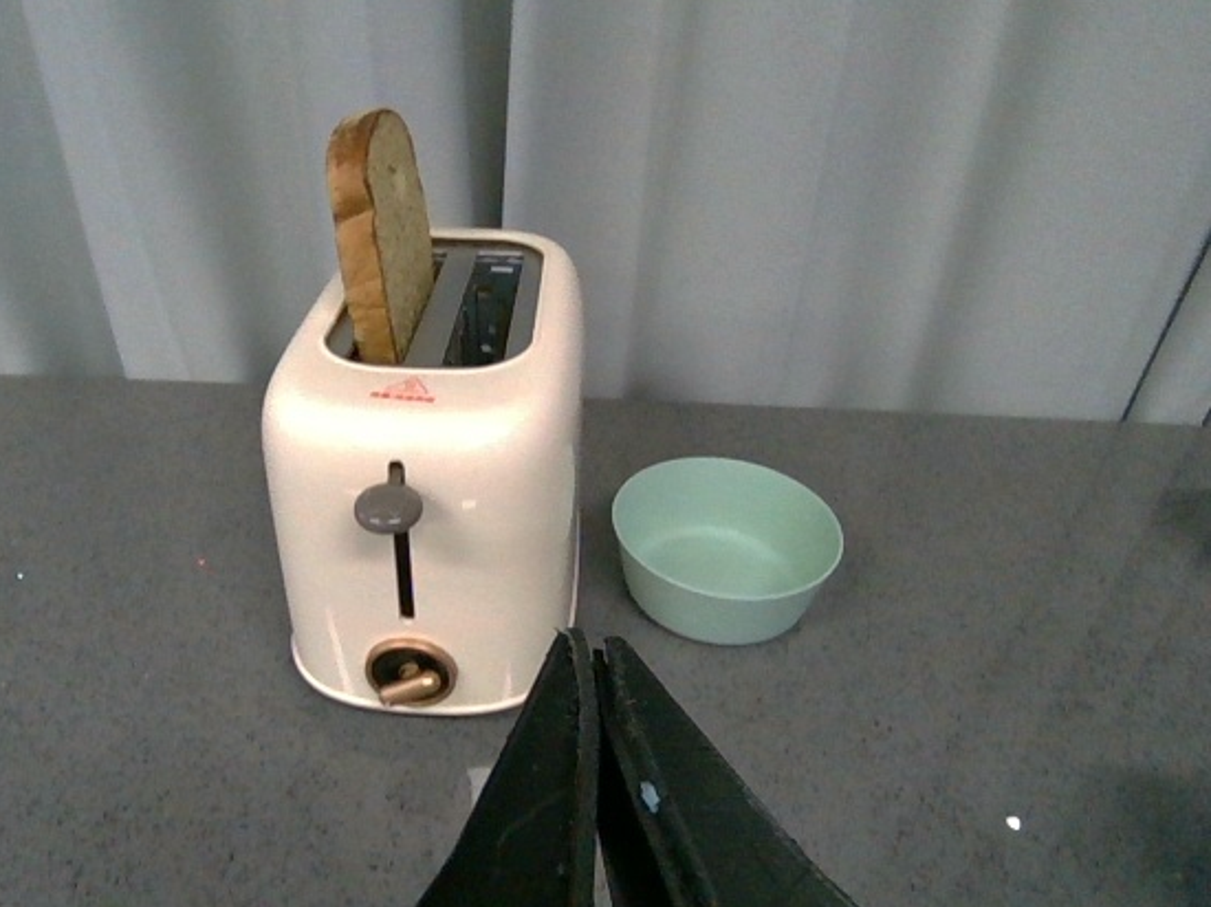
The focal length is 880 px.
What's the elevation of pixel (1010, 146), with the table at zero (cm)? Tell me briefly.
Its height is 19.7 cm.

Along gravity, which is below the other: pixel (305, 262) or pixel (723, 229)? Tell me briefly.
Pixel (305, 262) is lower.

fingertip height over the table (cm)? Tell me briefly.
The drop is 24.2 cm.

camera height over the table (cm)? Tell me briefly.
It's 31.5 cm up.

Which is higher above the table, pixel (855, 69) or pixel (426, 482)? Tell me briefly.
It's pixel (855, 69).

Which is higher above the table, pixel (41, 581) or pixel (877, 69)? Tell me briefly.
Pixel (877, 69) is higher.

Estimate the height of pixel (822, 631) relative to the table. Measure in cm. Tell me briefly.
Its height is 0.0 cm.

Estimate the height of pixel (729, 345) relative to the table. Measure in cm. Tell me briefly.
It's 5.1 cm up.

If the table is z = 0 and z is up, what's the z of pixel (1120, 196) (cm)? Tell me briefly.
It's 17.0 cm up.

